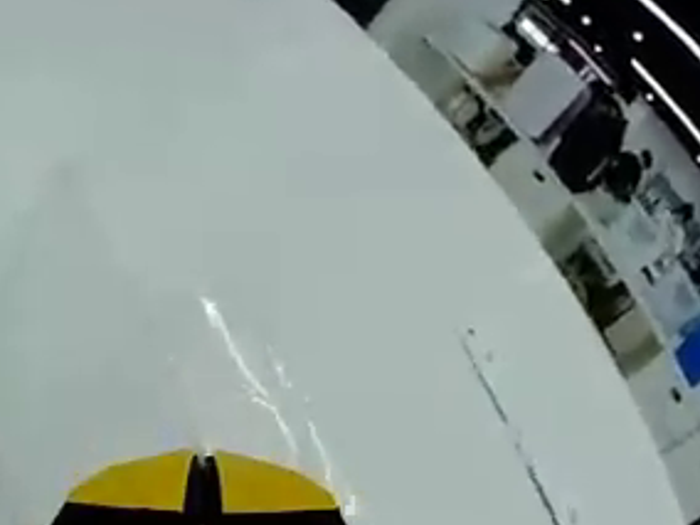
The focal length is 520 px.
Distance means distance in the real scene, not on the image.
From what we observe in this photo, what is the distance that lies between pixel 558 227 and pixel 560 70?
2.362 feet

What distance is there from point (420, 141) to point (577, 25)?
16.349 ft

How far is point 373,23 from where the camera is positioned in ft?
8.31

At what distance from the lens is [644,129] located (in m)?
4.56

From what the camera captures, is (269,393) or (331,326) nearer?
(269,393)

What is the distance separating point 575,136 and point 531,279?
1686 millimetres

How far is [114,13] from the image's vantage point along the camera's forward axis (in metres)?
0.45

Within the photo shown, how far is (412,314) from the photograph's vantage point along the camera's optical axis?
48.3 centimetres

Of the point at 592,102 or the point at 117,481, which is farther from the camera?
the point at 592,102

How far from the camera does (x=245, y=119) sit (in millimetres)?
492

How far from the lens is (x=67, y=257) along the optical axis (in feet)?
0.82

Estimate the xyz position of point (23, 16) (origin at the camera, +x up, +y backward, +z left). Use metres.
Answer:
(0.212, -0.343, 0.270)

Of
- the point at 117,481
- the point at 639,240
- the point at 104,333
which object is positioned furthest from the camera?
the point at 639,240

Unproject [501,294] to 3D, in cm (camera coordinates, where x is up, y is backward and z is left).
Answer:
(-4.7, -69.5, -20.9)

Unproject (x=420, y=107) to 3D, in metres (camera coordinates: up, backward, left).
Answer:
(0.325, -1.088, -0.162)

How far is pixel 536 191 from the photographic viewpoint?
2.25m

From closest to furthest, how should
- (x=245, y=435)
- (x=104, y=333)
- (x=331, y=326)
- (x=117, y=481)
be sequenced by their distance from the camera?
(x=117, y=481) < (x=104, y=333) < (x=245, y=435) < (x=331, y=326)

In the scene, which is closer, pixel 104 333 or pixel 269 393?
pixel 104 333

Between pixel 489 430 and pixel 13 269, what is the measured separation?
40.9 centimetres

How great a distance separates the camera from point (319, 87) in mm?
714

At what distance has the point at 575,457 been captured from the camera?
573 mm

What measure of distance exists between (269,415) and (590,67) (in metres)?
5.55

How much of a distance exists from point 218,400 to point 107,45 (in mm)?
338
